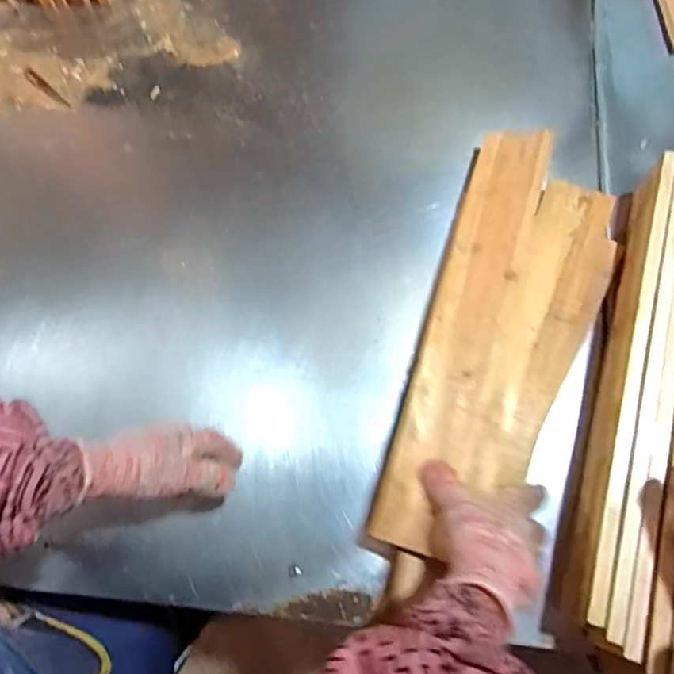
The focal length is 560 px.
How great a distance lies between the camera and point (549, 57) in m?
0.75

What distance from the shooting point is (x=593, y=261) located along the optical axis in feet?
2.09

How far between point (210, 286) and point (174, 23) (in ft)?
1.24

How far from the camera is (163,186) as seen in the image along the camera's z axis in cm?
70.0

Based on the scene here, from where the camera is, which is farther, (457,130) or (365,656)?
(457,130)

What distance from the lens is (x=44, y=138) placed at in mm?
712

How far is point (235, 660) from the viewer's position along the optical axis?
1.20m

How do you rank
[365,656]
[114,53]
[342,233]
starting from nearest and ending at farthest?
[365,656] < [342,233] < [114,53]

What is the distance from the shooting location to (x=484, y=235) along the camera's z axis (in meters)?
0.62

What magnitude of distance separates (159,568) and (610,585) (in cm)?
42.2

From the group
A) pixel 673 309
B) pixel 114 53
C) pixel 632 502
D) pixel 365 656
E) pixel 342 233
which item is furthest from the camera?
pixel 114 53

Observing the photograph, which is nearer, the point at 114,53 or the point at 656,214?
the point at 656,214

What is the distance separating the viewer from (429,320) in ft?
1.99

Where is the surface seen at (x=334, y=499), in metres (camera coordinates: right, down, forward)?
(-0.003, 0.167, 0.572)

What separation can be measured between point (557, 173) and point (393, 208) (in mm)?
215

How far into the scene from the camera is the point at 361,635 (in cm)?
36.8

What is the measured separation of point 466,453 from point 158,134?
544mm

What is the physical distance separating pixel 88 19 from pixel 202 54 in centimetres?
16.5

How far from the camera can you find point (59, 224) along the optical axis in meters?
0.69

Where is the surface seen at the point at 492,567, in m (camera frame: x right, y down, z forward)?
(0.123, 0.182, 0.439)

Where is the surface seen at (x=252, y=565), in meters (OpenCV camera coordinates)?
(-0.085, 0.229, 0.559)

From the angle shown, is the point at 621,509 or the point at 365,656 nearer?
the point at 365,656

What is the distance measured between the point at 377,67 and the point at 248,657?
3.846 ft
